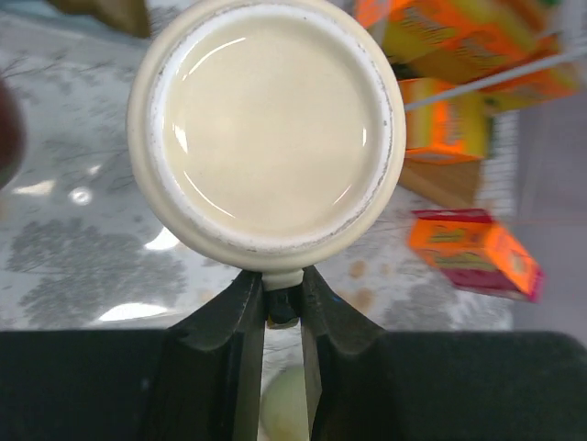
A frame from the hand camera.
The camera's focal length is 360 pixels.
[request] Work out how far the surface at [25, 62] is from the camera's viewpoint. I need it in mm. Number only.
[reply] 258
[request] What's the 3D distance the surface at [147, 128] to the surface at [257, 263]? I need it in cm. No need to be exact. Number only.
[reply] 5
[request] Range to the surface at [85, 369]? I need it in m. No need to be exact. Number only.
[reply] 0.03
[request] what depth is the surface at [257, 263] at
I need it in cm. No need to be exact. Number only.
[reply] 10
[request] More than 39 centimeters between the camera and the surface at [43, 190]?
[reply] no
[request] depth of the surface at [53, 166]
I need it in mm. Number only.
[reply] 268
